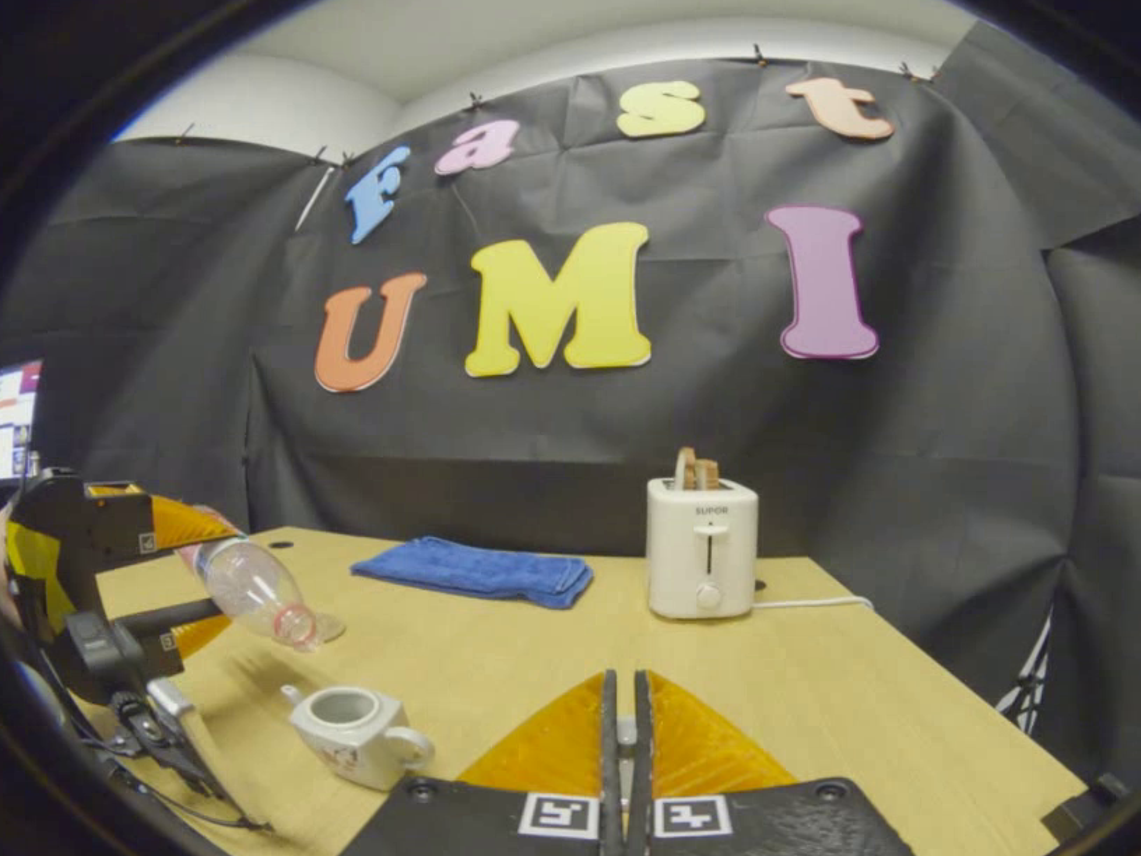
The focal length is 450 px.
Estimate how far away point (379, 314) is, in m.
0.827
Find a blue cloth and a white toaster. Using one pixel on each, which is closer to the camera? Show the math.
Blue cloth: at (434, 564), depth ≈ 61.5 cm
White toaster: at (701, 519), depth ≈ 47.2 cm
Compare the depths: 47.2 < 61.5
Closer: white toaster
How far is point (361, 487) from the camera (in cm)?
81.9
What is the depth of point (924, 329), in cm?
54.2
